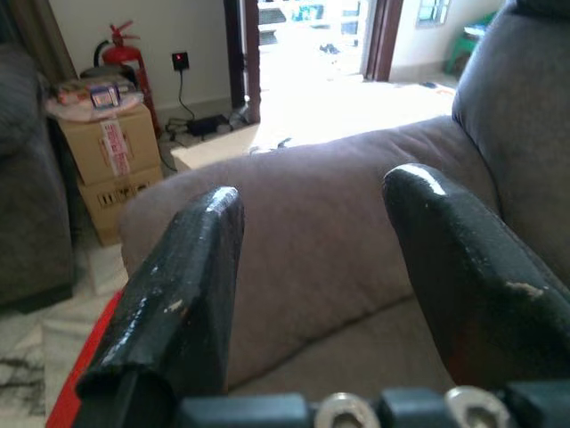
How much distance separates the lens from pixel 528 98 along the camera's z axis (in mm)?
512

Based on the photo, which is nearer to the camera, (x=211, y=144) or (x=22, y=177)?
(x=22, y=177)

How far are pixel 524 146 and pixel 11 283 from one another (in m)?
1.108

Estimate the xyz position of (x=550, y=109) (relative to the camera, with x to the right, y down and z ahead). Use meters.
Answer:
(0.366, -0.142, 0.490)

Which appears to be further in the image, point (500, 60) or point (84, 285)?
point (84, 285)

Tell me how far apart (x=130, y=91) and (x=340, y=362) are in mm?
999

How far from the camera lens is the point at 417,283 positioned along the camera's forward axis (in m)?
0.087

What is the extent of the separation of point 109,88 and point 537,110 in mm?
976

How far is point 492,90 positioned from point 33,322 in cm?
117.0

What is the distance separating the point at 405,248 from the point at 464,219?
0.093ft

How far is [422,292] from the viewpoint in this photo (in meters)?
0.083

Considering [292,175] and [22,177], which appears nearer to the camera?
[292,175]

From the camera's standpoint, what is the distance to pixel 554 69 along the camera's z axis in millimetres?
492

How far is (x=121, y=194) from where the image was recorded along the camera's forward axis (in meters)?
1.094

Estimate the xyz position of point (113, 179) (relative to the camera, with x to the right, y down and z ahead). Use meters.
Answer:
(-0.506, -0.097, 1.058)

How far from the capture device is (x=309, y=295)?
412 mm

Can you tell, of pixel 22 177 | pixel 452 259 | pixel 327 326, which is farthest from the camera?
pixel 22 177

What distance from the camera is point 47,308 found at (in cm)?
98.4

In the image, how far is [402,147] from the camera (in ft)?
1.826

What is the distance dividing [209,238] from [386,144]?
0.532m

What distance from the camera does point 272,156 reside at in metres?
0.503

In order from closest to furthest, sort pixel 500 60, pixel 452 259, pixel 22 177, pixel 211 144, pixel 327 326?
pixel 452 259 < pixel 327 326 < pixel 500 60 < pixel 22 177 < pixel 211 144

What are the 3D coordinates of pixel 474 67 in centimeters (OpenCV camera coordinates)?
(32.0, -24.5, 60.2)
